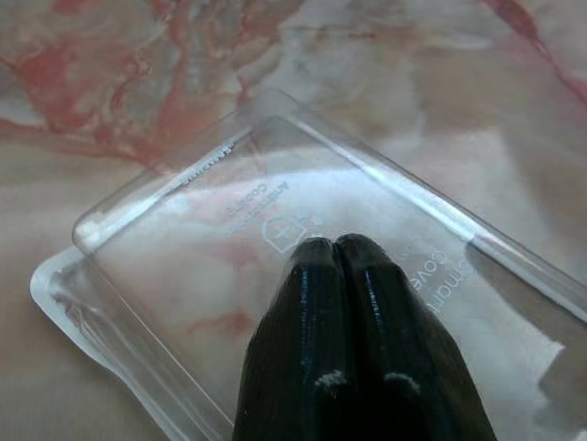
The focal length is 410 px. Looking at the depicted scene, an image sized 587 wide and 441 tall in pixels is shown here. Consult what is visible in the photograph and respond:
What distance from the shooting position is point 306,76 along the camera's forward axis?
0.574ft

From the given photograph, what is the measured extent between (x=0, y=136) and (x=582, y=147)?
0.745ft

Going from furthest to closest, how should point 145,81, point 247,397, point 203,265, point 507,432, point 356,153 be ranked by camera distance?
point 145,81 → point 356,153 → point 203,265 → point 507,432 → point 247,397

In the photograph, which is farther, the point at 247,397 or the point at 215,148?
the point at 215,148

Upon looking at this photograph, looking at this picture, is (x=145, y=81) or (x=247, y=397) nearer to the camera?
(x=247, y=397)

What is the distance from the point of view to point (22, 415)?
0.345 feet

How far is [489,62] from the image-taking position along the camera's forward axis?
18.0 centimetres

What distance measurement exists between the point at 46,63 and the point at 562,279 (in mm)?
224

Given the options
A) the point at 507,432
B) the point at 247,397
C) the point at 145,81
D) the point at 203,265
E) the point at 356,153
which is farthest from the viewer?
the point at 145,81

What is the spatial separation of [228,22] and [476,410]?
0.196 m

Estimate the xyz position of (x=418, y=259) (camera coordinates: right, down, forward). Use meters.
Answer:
(0.039, 0.012, 0.126)

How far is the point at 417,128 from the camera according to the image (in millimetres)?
157

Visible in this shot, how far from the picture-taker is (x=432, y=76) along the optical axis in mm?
175

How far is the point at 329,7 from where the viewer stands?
0.204 m

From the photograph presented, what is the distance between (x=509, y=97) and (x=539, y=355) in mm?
109

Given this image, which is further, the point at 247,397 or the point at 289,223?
the point at 289,223

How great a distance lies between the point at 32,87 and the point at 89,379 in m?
0.134

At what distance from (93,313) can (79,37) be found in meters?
0.144

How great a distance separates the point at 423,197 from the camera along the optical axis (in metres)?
0.139

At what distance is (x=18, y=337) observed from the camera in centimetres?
11.6

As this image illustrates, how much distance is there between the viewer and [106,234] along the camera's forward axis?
134 mm

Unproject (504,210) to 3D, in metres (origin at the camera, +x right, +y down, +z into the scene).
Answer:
(0.072, -0.003, 0.135)

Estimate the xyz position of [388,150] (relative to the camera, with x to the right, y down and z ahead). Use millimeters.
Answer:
(36, -26, 151)
